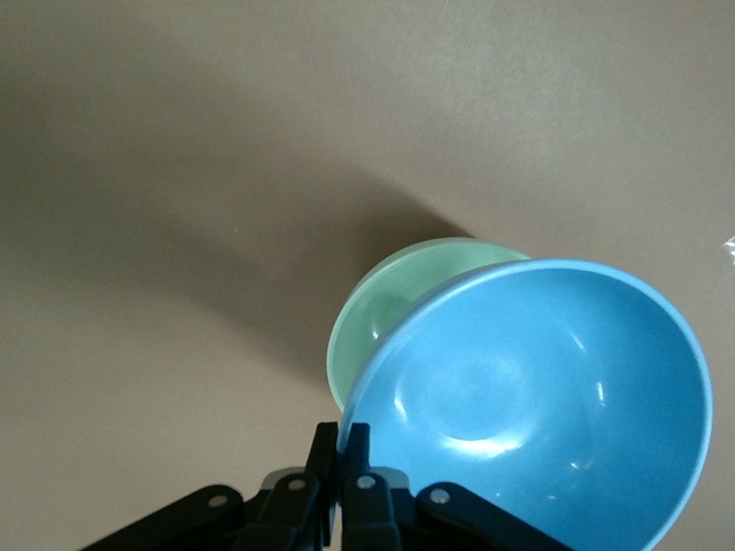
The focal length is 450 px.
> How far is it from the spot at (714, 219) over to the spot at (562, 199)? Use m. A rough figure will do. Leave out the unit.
0.10
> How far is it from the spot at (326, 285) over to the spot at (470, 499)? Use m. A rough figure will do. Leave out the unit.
0.18
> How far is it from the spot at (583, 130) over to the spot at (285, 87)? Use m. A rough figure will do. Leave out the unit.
0.16
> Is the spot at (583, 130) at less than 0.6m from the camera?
Yes.
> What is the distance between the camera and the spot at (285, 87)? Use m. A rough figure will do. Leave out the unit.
0.23
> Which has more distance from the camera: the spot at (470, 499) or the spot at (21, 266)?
spot at (21, 266)
